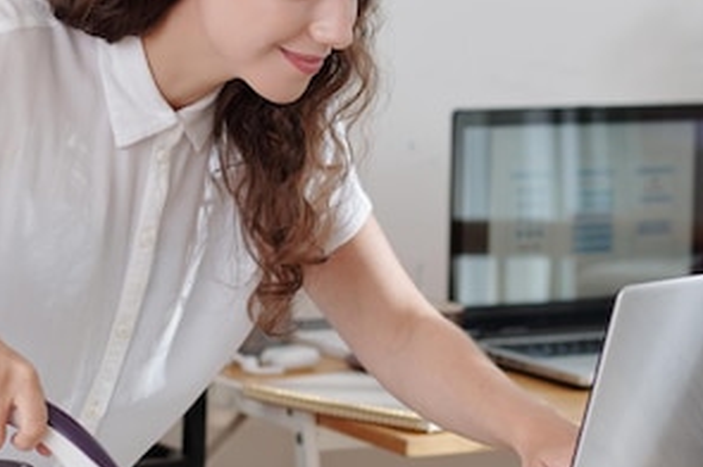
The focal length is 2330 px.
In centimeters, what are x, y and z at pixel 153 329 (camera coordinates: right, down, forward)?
(-18, 9, 210)

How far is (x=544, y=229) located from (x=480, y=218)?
0.11m

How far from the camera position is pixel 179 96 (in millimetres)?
2005

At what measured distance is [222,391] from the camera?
294 centimetres

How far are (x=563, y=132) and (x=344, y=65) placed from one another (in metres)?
1.24

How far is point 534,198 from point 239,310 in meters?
1.15

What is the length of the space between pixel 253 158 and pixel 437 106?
1.37 meters

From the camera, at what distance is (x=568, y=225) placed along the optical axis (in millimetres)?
3256

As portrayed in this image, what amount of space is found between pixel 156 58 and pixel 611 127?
1.41m

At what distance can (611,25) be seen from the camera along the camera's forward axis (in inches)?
139

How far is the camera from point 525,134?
319 cm

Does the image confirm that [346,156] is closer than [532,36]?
Yes

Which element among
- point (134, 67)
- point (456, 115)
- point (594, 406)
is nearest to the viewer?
point (594, 406)

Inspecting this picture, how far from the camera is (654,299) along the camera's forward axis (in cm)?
150

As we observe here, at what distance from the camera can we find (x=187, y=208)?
2081 mm

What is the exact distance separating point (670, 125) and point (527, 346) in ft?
1.54

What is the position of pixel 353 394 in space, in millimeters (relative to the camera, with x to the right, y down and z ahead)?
(3, 194, 2821)

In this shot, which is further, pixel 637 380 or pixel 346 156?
pixel 346 156

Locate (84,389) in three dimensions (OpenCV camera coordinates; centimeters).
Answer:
(-24, 14, 209)

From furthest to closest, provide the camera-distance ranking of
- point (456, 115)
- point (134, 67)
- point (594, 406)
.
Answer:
point (456, 115)
point (134, 67)
point (594, 406)

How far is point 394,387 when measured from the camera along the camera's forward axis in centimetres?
207

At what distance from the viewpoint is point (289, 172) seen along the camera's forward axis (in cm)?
203

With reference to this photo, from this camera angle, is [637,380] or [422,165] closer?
[637,380]
